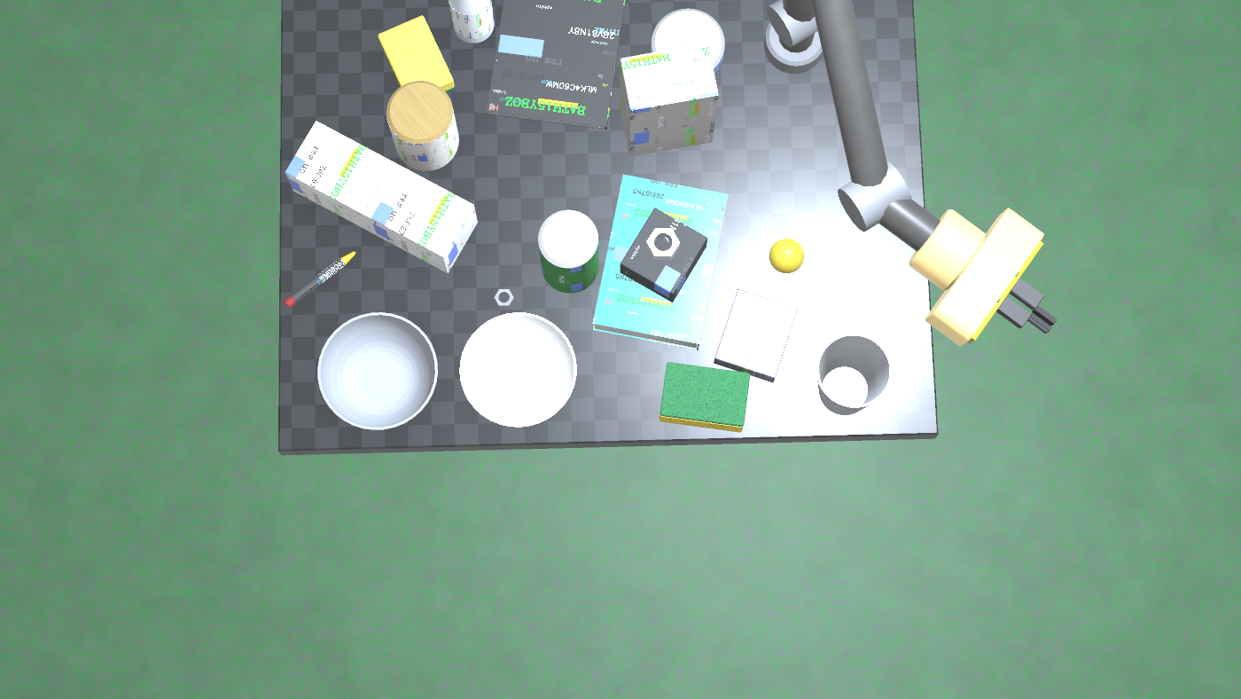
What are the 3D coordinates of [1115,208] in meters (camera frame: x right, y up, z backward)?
(0.730, 0.208, -3.332)

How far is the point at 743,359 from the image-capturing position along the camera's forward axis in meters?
2.539

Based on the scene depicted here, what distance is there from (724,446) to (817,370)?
80.9 cm

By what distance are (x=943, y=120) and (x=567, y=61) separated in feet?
2.977

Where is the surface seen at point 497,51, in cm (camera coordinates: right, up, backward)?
(-14.3, 34.7, -263.5)

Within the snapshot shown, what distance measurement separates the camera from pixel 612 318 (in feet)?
8.340

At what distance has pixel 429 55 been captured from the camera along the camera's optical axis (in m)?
2.613

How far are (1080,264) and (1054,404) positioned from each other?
0.699 feet

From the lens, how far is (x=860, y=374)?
2.559 m

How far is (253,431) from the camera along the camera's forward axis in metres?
3.254

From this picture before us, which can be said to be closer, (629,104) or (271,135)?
(629,104)

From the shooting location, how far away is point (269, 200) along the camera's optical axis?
10.926 feet

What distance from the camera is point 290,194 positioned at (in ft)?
8.553

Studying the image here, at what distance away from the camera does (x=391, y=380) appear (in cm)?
255.5

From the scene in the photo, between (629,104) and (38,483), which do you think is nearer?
(629,104)

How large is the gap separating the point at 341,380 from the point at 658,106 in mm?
473
